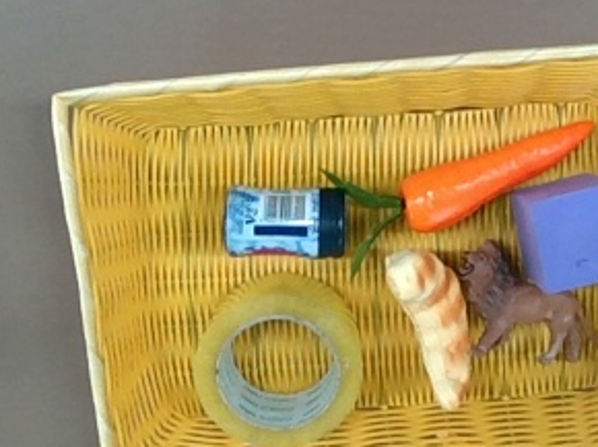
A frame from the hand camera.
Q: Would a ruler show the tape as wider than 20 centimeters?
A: no
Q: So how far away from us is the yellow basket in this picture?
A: 54.2 centimeters from the camera.
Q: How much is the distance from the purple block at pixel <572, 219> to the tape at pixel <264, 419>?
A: My estimate is 24.9 centimeters.
